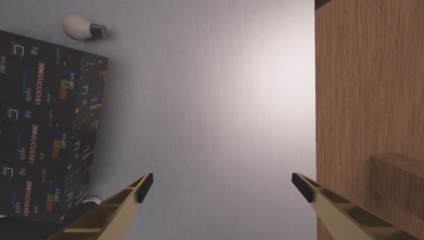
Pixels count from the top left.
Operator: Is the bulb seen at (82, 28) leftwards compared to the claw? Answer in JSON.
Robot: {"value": true}
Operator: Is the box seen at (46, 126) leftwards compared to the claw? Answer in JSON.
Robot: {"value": true}
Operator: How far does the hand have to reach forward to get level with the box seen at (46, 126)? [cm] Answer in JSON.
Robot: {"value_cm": 7.1}
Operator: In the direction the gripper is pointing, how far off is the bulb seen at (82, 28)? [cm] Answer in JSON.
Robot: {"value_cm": 10.6}
